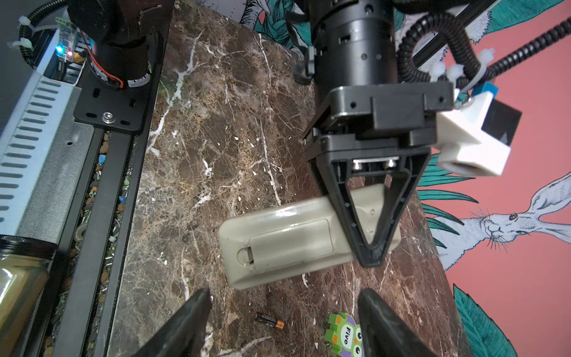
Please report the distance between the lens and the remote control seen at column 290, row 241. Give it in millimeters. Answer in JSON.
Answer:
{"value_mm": 137}
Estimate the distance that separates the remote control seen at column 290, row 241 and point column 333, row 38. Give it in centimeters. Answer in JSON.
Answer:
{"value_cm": 12.7}
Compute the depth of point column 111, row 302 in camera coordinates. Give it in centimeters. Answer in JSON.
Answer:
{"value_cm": 21.3}
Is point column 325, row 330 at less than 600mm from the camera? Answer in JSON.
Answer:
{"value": true}
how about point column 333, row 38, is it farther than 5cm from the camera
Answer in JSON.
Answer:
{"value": true}
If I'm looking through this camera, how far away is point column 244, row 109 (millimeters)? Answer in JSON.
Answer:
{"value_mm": 402}
